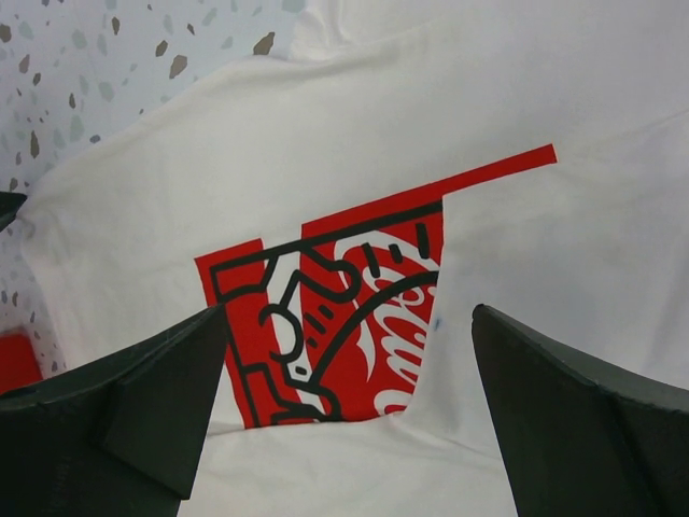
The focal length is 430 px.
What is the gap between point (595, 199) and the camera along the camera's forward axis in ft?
0.663

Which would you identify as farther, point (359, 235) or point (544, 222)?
point (359, 235)

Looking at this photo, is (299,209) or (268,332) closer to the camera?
(299,209)

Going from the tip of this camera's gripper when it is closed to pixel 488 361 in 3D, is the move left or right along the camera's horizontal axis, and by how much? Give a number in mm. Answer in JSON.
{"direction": "right", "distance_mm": 44}

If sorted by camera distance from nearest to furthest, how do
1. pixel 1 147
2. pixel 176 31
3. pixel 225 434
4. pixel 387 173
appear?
pixel 387 173 → pixel 176 31 → pixel 225 434 → pixel 1 147

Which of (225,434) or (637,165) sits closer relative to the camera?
(637,165)

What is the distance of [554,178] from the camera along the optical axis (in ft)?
0.683

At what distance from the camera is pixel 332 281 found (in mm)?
275

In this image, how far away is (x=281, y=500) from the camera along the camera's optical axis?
0.330 metres

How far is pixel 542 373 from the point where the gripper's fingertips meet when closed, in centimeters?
7.0

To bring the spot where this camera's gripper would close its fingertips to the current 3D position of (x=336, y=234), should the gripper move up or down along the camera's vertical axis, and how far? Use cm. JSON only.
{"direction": "up", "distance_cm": 3.7}

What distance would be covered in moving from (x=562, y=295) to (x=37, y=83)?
1.501ft

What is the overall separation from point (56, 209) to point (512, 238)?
0.405 metres

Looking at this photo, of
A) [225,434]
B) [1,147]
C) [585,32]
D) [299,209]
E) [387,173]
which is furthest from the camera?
[1,147]

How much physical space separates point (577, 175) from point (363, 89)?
125 mm

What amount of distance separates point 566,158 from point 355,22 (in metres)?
0.138

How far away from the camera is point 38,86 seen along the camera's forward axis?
0.375 m

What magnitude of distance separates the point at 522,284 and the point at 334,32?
179 millimetres

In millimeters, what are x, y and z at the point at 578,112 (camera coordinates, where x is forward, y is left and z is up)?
(199, -107, 72)

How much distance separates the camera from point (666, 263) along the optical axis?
0.636 ft

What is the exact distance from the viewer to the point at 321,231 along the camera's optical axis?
272 millimetres

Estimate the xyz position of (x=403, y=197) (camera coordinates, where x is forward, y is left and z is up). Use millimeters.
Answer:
(244, -29, 39)

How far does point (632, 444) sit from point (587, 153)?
6.76 inches

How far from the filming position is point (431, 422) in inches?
10.28

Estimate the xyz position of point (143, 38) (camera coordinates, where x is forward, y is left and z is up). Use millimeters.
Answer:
(311, 155, 168)

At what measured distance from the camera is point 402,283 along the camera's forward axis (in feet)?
0.832

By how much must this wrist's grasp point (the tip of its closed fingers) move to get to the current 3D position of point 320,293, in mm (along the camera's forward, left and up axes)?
(131, 20, -1)
